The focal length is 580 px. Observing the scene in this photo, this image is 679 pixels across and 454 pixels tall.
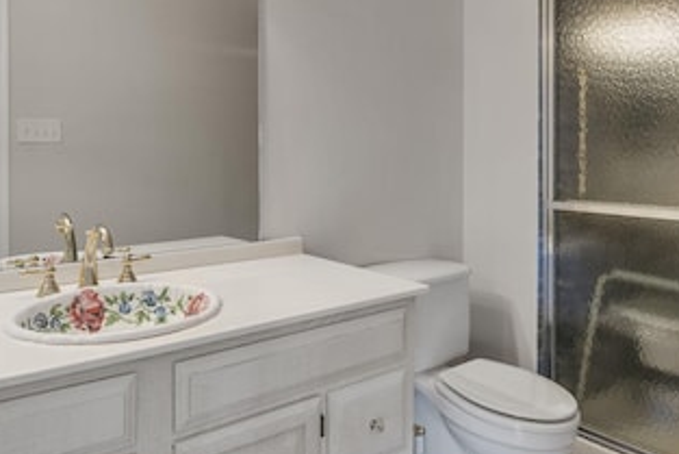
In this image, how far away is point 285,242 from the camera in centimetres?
194

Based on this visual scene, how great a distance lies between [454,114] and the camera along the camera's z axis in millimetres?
2534

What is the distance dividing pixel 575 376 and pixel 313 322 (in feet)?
4.79

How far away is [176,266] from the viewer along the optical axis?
1694 mm

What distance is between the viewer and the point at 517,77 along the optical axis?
238cm

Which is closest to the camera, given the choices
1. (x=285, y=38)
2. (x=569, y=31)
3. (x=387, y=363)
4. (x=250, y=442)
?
(x=250, y=442)

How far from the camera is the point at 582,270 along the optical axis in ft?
7.80

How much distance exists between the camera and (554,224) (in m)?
2.41

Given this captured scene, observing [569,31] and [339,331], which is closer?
[339,331]

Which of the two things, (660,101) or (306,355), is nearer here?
(306,355)

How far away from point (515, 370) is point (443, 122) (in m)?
0.99

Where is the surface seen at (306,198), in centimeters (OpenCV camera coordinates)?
(-12, -11, 202)

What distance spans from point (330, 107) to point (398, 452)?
1101 mm

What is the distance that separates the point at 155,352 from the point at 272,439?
0.39 metres

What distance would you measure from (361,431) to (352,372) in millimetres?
158

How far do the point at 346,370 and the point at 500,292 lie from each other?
126cm

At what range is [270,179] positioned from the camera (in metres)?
1.90

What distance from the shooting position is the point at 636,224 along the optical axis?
2209mm

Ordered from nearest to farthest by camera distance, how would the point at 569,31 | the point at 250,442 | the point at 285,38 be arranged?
the point at 250,442
the point at 285,38
the point at 569,31

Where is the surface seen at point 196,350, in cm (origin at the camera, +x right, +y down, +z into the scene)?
(-29, 24, 117)

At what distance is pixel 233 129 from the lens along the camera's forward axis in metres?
1.82

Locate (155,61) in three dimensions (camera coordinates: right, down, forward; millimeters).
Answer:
(-561, -500, 1647)

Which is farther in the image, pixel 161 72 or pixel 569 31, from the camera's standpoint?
pixel 569 31
